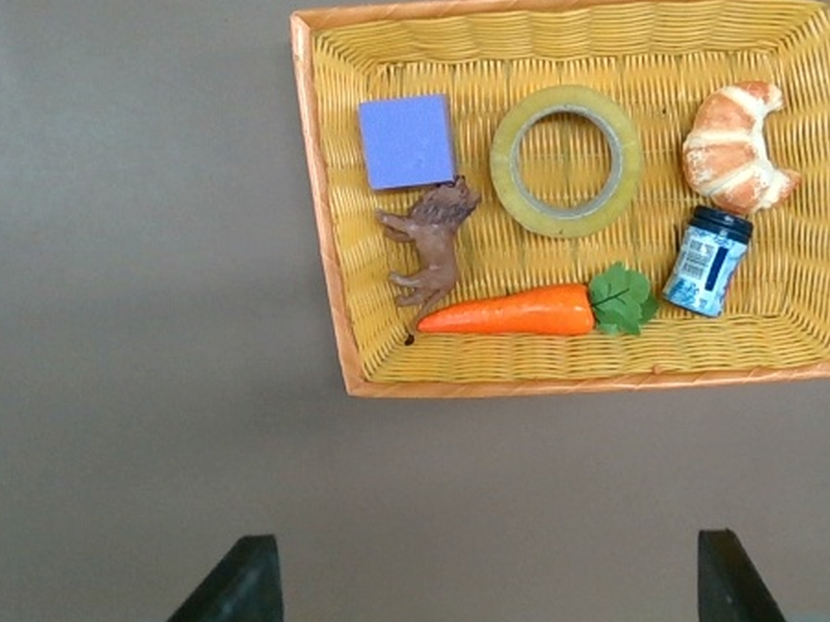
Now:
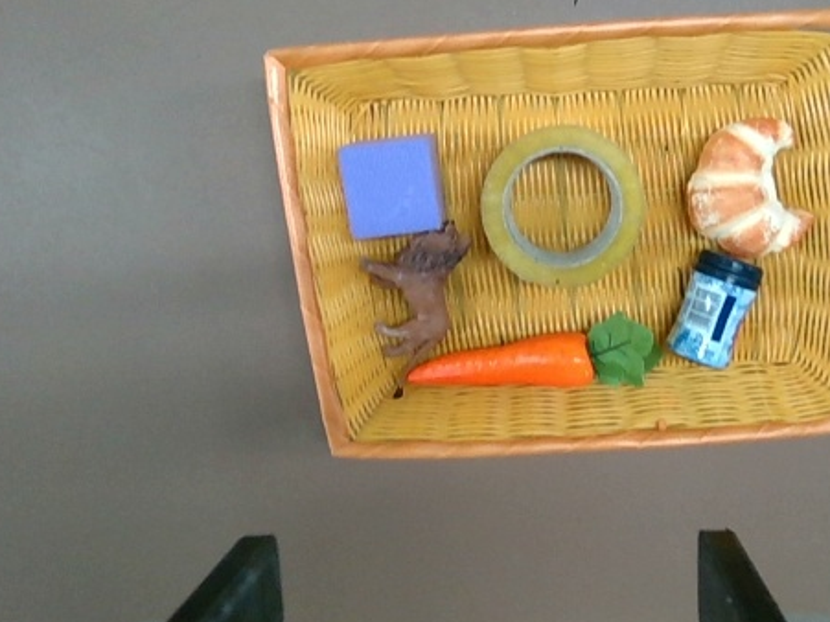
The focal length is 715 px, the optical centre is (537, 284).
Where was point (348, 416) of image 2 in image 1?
[363, 359]
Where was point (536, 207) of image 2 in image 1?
[541, 166]
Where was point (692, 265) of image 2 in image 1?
[687, 221]
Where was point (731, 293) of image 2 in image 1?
[723, 245]
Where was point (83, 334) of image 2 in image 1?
[113, 283]
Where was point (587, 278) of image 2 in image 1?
[589, 230]
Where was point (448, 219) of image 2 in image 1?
[458, 174]
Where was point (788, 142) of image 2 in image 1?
[778, 105]
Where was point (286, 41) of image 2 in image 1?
[310, 4]
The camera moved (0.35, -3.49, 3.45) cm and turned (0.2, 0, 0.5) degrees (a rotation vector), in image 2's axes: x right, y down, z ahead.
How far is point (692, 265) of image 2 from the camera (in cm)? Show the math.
Match in image 1: (687, 221)
Lens distortion: small
Corrected for the turn = (687, 221) rotated by (-0.2, 0, -0.5) degrees = (686, 222)
Parallax in y = 222 - 265 = -43 px
Pixels from centre = 222 - 284 = -62 px
Depth = (focal length * move down - pixels from centre * move ahead) / parallax = (715 * (-3.49) - (-62) * 3.45) / (-43) = (-2495.35 - (-213.9)) / (-43) = -2281.45 / (-43) = 53.1 cm
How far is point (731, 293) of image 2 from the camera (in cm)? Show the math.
Match in image 1: (723, 245)
Lens distortion: small
Corrected for the turn = (723, 245) rotated by (-0.2, 0, -0.5) degrees = (723, 246)
Parallax in y = 246 - 293 = -47 px
Pixels from centre = 246 - 284 = -38 px
Depth = (focal length * move down - pixels from centre * move ahead) / parallax = (715 * (-3.49) - (-38) * 3.45) / (-47) = (-2495.35 - (-131.1)) / (-47) = -2364.25 / (-47) = 50.3 cm
